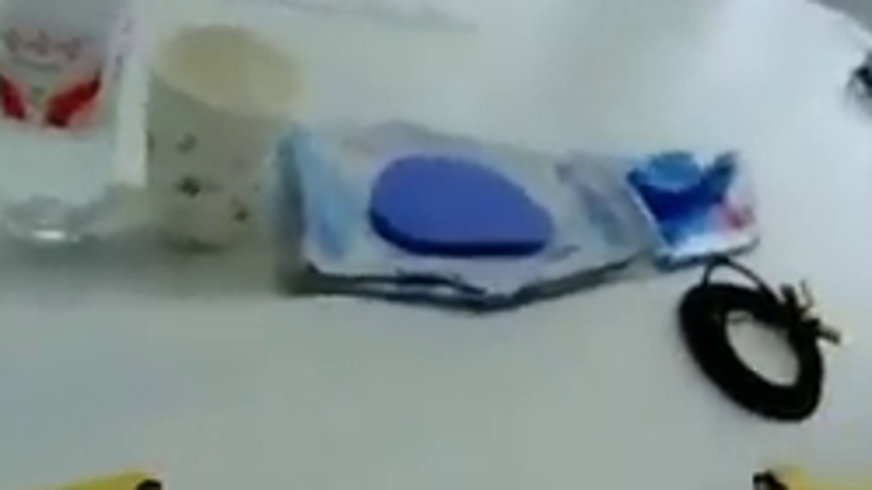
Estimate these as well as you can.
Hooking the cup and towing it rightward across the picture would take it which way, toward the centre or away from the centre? Toward the centre.
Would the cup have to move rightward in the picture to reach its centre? Yes.
